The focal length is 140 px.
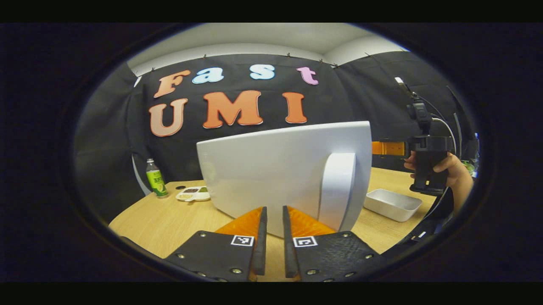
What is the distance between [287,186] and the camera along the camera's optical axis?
6.19 inches

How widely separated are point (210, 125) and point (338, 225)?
33.38 inches

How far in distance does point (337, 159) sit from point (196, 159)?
847mm

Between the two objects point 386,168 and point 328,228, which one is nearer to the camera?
point 328,228

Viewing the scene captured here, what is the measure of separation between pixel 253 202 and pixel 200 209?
0.869 ft

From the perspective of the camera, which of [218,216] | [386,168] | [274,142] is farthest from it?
[386,168]

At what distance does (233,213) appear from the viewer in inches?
11.07

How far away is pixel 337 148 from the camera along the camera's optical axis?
11.5 centimetres

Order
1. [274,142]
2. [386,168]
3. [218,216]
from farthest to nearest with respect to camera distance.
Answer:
[386,168]
[218,216]
[274,142]

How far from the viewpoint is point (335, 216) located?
0.105 metres

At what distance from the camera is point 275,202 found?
177 millimetres

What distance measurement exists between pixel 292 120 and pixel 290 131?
0.804m

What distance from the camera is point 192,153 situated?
753mm

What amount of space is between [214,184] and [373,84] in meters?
1.355

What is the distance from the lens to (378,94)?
2.467ft

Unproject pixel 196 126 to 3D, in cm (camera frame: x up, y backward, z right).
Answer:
(20.6, -74.1, -47.6)

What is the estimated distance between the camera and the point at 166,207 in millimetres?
336

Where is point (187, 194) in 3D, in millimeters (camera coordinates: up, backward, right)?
(-183, -450, -341)

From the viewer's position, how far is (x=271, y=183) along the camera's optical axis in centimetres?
17.3

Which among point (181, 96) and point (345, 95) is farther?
point (345, 95)

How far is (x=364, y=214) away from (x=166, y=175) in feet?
3.563

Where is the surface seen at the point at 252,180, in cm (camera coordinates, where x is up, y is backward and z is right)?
(-4.3, -19.7, -2.9)

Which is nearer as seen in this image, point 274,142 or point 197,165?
point 274,142
